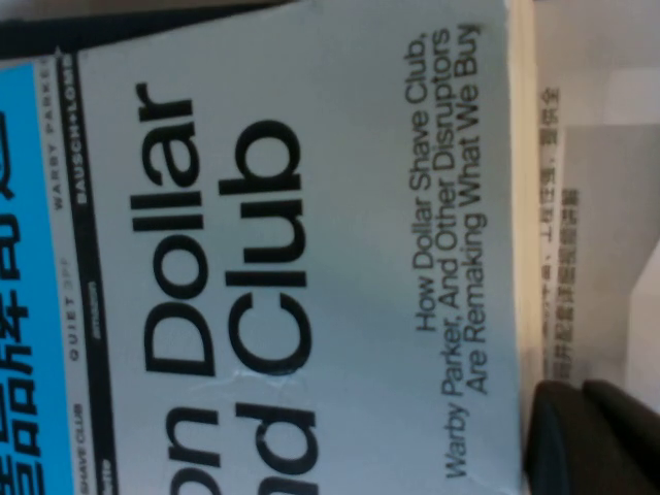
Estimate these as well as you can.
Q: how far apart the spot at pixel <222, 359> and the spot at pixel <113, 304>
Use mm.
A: approx 36 millimeters
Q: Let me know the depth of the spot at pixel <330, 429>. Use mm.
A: Somewhere near 140 millimeters.
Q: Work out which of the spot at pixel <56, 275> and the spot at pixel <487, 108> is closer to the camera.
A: The spot at pixel <487, 108>, it seems.
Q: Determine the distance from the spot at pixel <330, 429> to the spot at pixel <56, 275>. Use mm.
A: ~88 millimeters
